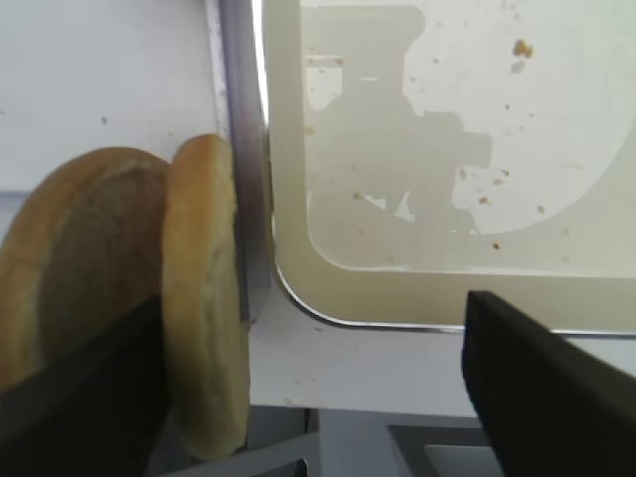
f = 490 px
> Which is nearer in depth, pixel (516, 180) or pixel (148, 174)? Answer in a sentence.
Pixel (148, 174) is nearer the lens.
